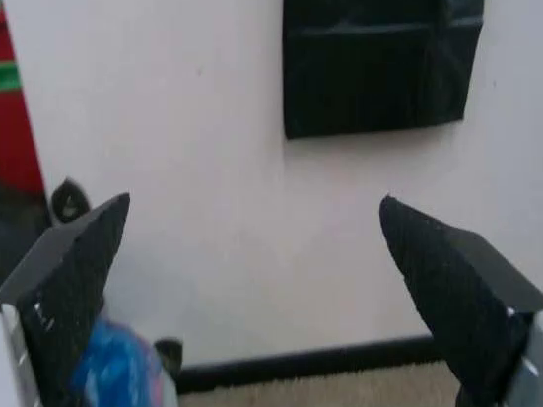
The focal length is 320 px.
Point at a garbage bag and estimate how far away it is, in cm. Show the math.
Pixel: (379, 40)
Edge pixels: (284, 52), (474, 52)
Apparent size = 474 - 284 = 190 px
Real size: about 30.6 cm
Distance from the camera = focal length * real size / apparent size = 320 * 30.6 / 190 = 51.5 cm
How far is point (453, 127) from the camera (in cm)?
55.5
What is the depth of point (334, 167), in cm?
56.5
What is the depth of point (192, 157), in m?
0.546
